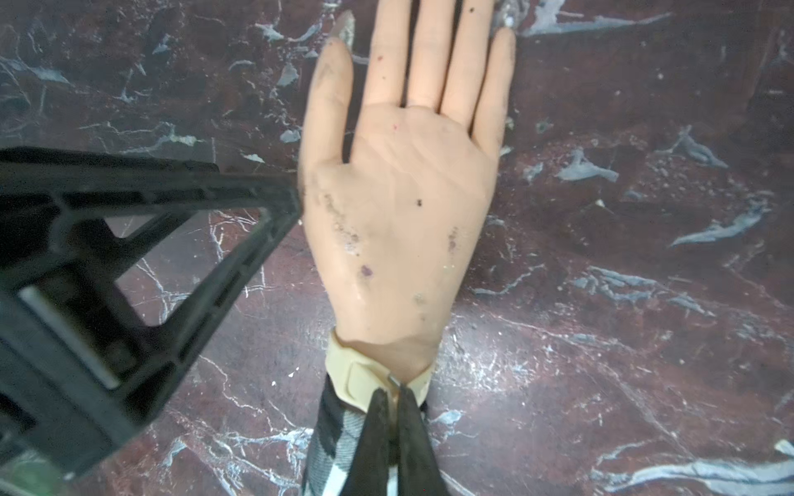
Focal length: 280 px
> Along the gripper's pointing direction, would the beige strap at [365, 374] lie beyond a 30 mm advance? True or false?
false
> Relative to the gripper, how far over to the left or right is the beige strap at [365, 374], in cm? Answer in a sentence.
The lateral shift required before the jaws line up with the beige strap at [365, 374] is 1.1 cm to the left.
